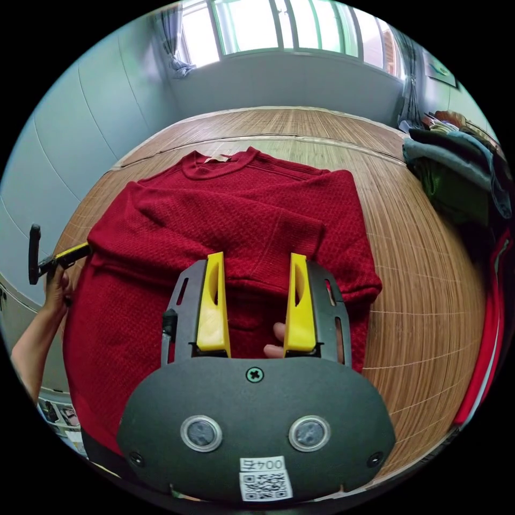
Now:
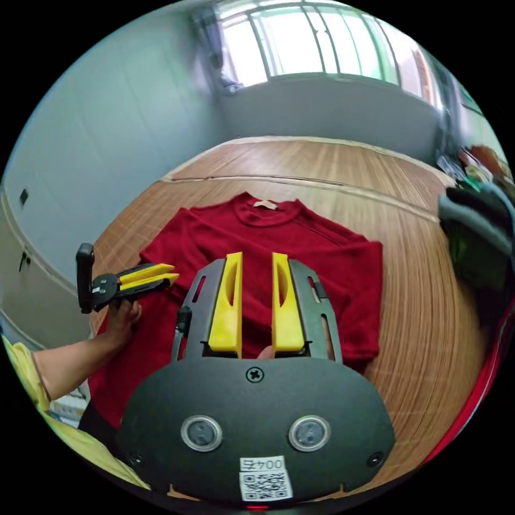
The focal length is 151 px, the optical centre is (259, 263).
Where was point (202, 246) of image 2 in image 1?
[146, 209]
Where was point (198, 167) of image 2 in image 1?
[147, 148]
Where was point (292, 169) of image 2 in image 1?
[244, 130]
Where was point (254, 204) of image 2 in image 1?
[203, 161]
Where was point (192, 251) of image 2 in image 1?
[135, 217]
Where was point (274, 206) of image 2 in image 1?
[226, 158]
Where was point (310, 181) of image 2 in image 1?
[263, 135]
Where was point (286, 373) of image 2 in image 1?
on the gripper
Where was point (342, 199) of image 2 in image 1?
[299, 145]
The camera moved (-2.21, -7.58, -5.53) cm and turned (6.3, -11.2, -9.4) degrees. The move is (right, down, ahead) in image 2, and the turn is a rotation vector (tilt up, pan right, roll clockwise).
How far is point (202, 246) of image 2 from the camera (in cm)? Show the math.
In image 1: (146, 209)
Lens distortion: too large to triangulate
Depth by eye ≈ 36.6 cm
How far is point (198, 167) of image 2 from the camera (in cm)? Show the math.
In image 1: (147, 148)
Lens distortion: too large to triangulate
Depth by eye ≈ 88.6 cm
